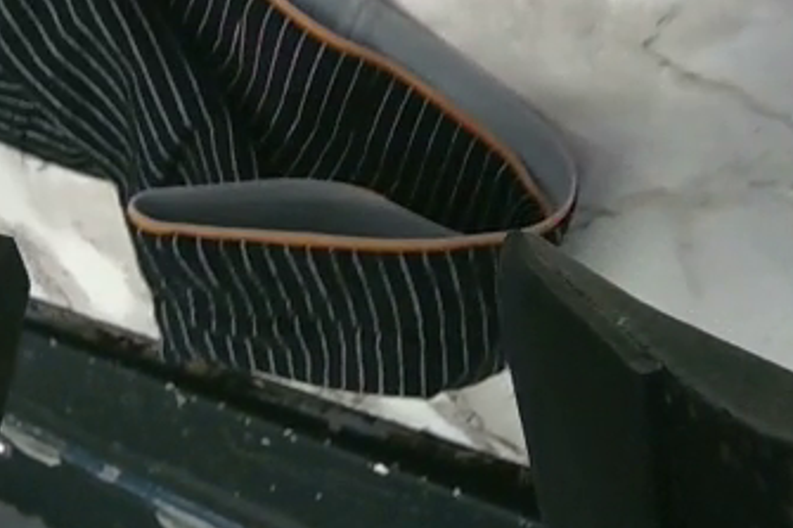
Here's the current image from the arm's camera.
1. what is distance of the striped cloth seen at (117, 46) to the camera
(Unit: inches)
8.9 inches
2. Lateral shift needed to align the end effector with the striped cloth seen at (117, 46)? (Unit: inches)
Left by 1.5 inches
